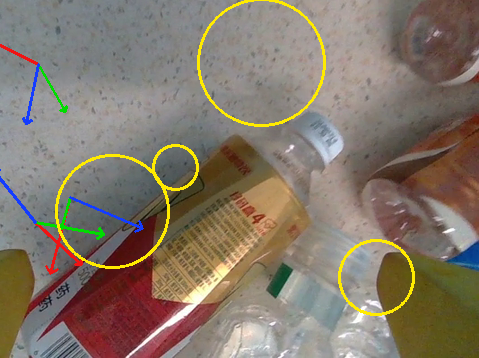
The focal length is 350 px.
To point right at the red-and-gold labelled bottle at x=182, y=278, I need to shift 0.9 cm to the left and 5.1 cm down.
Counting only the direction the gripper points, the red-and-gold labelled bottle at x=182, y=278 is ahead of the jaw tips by 4.2 cm.
